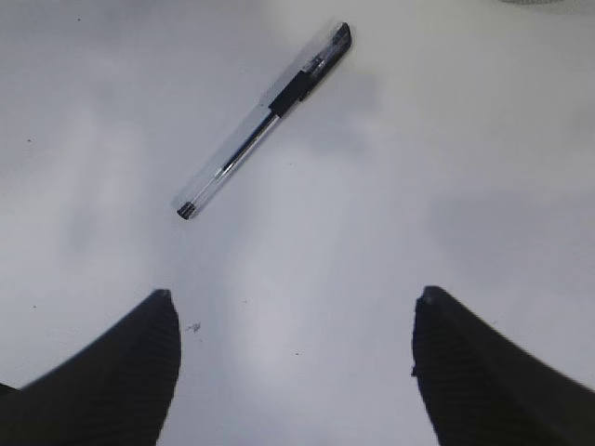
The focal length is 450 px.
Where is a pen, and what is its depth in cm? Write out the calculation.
Position in the image: (321, 64)
Edges: (181, 216), (349, 31)
Span in pixels = sqrt((349 - 181)**2 + (216 - 31)**2) = 250 px
True span ~ 14.7 cm
Depth = focal length * true span / span in pixels = 450 * 14.7 / 250 = 26.5 cm
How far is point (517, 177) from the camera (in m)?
0.295
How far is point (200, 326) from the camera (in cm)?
28.0
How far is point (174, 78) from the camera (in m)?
0.269
